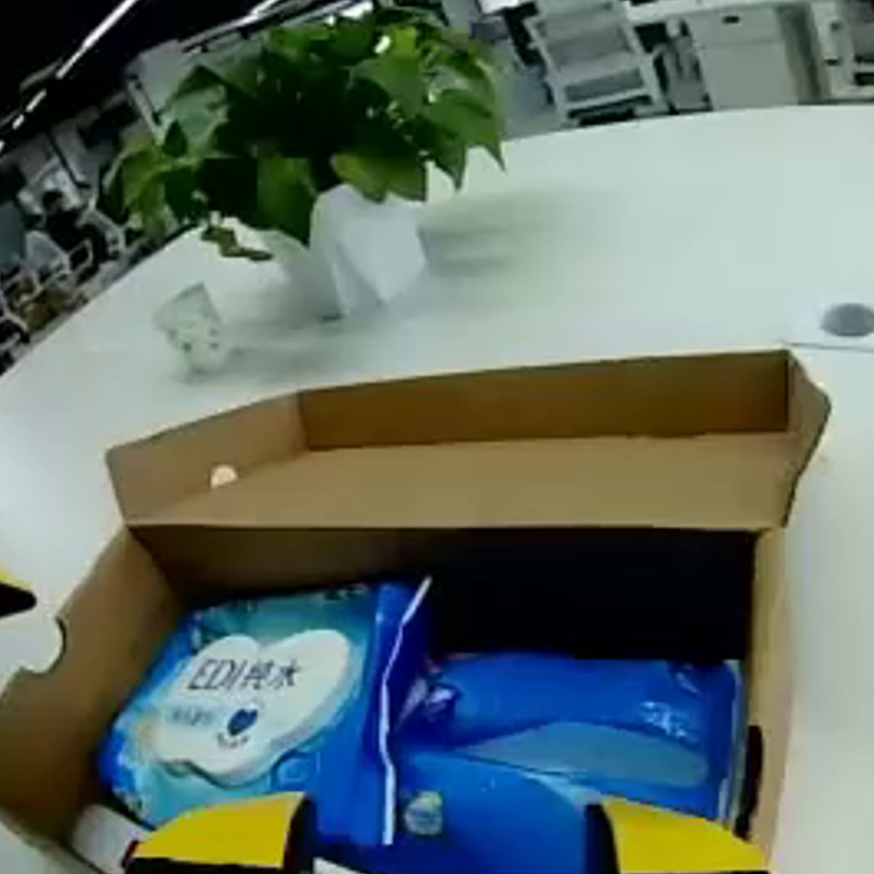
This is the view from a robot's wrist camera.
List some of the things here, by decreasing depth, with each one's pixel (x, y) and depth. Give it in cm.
1. green potted plant: [311, 153]; 52.8 cm
2. blue plastic package: [262, 694]; 25.3 cm
3. blue wet wipes pack: [473, 697]; 21.7 cm

